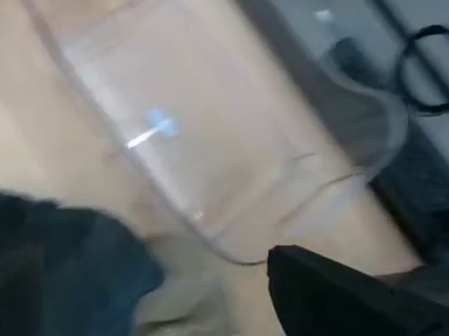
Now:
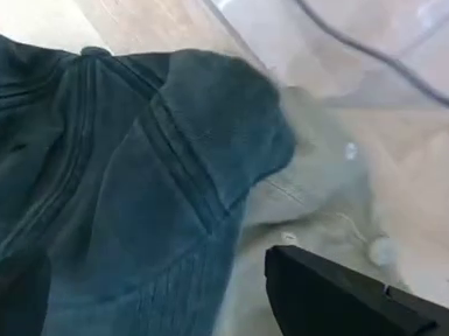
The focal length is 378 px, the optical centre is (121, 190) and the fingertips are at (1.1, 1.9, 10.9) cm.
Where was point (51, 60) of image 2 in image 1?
[20, 205]
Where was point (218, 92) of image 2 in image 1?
[118, 247]
